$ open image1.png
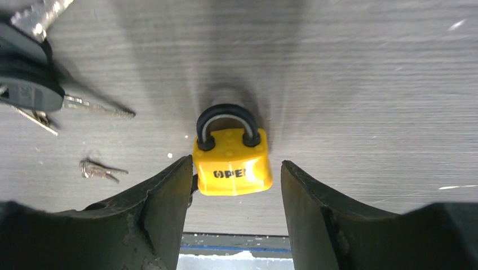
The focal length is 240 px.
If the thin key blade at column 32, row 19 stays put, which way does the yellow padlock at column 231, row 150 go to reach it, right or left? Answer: left
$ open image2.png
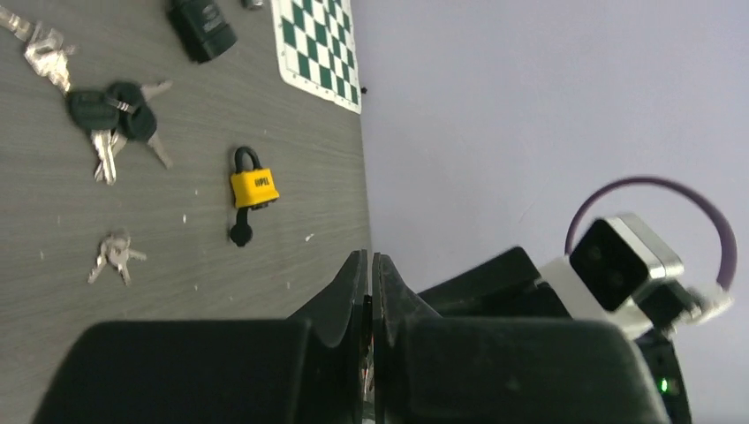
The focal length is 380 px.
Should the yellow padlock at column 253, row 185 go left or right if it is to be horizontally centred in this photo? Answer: right
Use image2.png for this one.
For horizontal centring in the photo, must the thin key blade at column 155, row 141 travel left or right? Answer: right
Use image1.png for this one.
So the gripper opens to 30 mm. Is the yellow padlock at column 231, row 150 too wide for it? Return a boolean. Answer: true
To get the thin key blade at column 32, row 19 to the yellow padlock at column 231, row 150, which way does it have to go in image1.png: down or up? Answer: down
